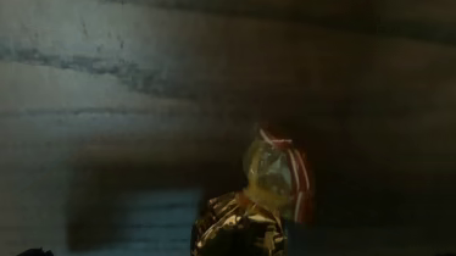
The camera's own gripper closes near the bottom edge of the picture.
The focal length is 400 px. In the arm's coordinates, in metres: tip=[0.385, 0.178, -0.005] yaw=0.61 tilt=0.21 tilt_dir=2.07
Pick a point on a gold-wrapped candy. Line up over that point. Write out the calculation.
Gold-wrapped candy: pixel (239, 237)
Spot straight below the gripper: (247, 253)
Offset right in the picture ≈ -0.002 m
Offset up in the picture ≈ 0.008 m
Picture right, in the arm's axes = (cos(yaw), sin(yaw)) = (cos(0.61), sin(0.61)) = (0.820, 0.573)
Picture up, in the arm's axes = (-sin(yaw), cos(yaw)) = (-0.573, 0.820)
Move = offset right × picture right + offset up × picture up = -0.002 × (0.820, 0.573) + 0.008 × (-0.573, 0.820) = (-0.006, 0.005) m
Goal = tip + move = (0.385, 0.178) + (-0.006, 0.005) = (0.379, 0.183) m
Distance to move = √((-0.006)² + 0.005²) = 0.008 m
Lined up to begin with (within 0.02 m)? 0.008 < 0.02, so yes
